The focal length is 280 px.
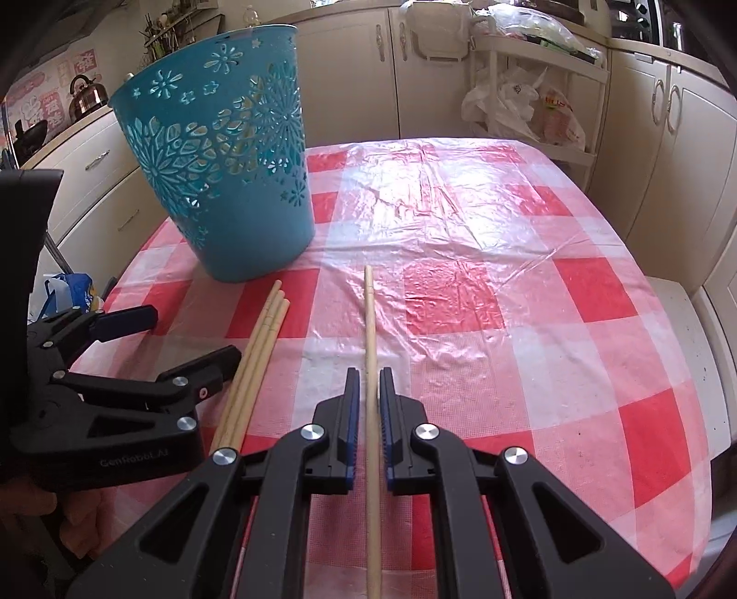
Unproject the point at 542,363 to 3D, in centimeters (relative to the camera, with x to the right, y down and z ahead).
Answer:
(8.9, 2.8, 12.5)

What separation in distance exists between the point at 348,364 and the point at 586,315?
147 millimetres

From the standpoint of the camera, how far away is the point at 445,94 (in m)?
0.71

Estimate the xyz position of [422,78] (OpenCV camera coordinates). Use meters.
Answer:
(0.167, -0.748, 0.685)

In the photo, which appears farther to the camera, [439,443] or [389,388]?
[389,388]

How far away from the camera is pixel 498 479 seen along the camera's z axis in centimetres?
6.3

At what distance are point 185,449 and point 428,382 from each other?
11.0 cm

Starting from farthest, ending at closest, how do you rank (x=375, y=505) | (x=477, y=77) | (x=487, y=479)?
(x=477, y=77) > (x=375, y=505) > (x=487, y=479)

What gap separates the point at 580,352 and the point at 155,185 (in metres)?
0.27

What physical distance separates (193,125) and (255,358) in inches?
5.04

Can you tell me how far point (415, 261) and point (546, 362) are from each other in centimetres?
10.5

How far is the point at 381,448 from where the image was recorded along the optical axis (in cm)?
11.2

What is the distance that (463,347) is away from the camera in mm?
140

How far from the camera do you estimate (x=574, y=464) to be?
88 millimetres

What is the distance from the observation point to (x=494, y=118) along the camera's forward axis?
55.3cm

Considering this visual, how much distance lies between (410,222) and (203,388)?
18.2cm

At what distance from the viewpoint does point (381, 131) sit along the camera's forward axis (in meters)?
0.88

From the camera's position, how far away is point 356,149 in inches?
12.98

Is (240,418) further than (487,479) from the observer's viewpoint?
Yes

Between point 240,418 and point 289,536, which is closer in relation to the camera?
point 289,536

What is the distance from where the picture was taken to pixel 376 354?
0.14 m

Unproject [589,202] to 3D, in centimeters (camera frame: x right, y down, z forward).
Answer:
(23.1, -11.2, 21.6)

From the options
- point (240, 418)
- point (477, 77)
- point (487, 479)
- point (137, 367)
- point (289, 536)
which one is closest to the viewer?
point (289, 536)
